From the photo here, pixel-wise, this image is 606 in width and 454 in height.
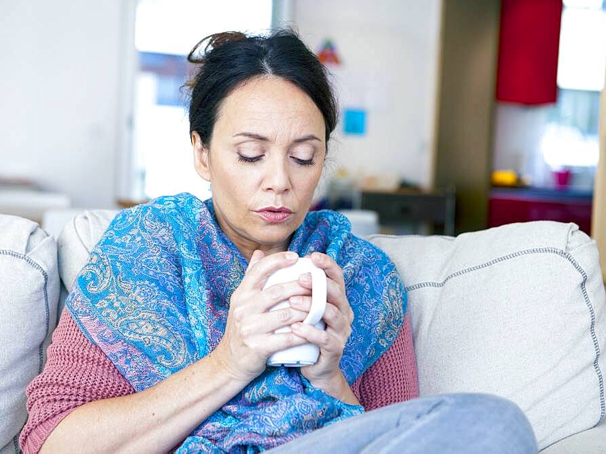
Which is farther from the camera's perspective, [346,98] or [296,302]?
[346,98]

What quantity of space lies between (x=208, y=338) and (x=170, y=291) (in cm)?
11

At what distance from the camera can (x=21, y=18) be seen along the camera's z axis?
502cm

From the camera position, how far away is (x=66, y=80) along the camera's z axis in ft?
16.8

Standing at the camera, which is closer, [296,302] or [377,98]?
[296,302]

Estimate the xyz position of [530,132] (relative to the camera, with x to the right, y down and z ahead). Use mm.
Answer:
(1764, -735, 5826)

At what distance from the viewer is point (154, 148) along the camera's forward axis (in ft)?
17.7

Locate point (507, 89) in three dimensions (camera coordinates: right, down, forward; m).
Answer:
(1.46, -0.98, 5.37)

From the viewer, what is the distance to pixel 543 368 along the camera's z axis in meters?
1.41

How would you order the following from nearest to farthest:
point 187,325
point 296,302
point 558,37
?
point 296,302 < point 187,325 < point 558,37

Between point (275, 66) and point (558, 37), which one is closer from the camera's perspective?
point (275, 66)

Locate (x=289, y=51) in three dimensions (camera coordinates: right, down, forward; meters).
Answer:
(-0.03, -0.33, 1.41)

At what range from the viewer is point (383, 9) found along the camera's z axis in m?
5.76

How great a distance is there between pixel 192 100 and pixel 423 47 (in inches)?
184

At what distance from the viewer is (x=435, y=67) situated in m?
5.82

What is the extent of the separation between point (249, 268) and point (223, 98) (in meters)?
0.41

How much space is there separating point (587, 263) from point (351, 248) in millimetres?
464

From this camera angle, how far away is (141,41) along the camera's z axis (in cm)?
531

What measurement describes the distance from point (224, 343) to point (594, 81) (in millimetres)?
5422

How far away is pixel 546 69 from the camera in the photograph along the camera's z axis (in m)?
5.29

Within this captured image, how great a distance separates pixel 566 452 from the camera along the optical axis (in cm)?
130

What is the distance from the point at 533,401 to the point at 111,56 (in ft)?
14.6

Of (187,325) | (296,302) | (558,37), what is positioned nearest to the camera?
(296,302)
